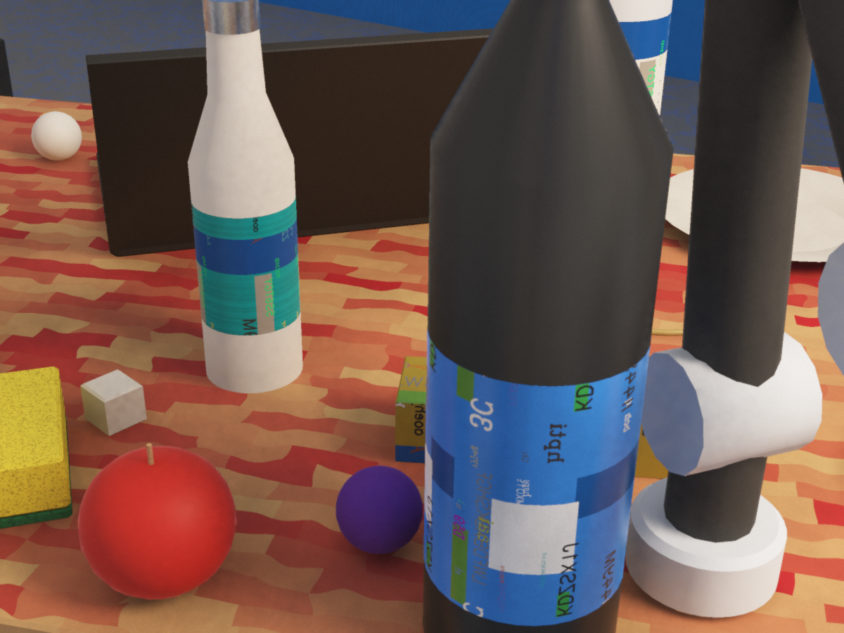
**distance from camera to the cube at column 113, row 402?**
Around 25.9 inches.

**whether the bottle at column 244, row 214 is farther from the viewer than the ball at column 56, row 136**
No.

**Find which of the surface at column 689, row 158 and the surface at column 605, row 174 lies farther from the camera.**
The surface at column 689, row 158.

